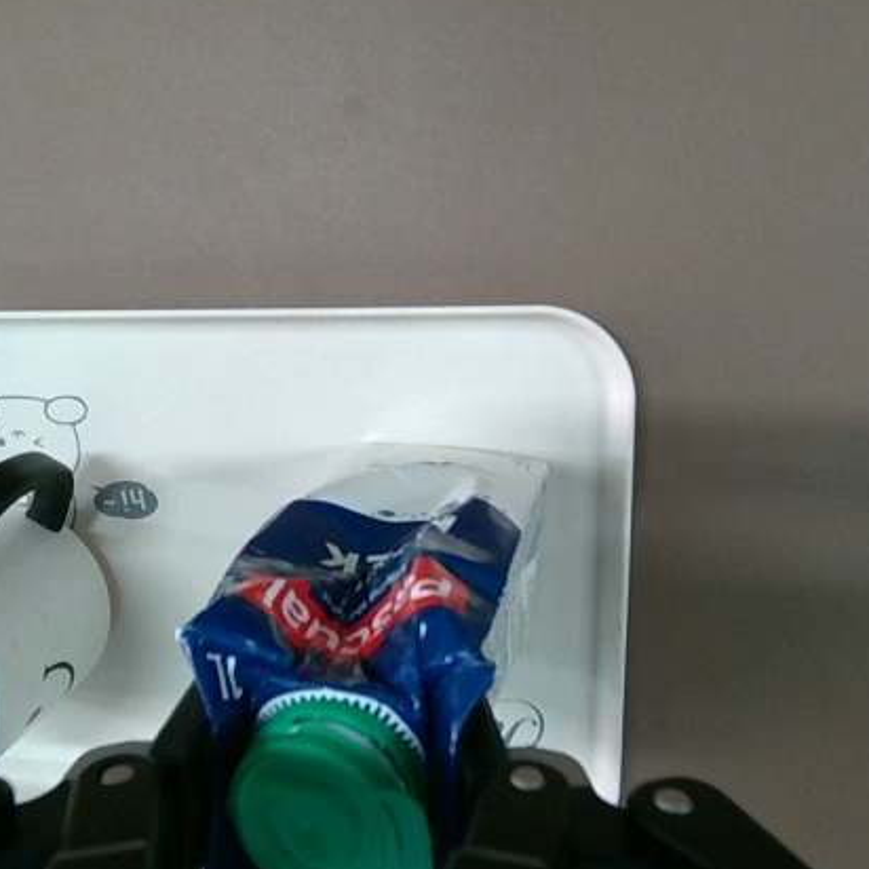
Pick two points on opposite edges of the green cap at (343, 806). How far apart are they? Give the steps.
Real size: about 3.0 cm
Edges: (228, 806), (422, 806)
Size in pixels = 422 - 228 = 194 px
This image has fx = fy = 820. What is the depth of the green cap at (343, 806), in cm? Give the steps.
Distance = focal length * real size / size in pixels = 820 * 3.0 / 194 = 12.7 cm
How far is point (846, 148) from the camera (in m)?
0.278
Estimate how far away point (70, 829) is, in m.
0.104
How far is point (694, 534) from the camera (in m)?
0.307
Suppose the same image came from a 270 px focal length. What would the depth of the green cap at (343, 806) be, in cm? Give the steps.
Distance = focal length * real size / size in pixels = 270 * 3.0 / 194 = 4.2 cm
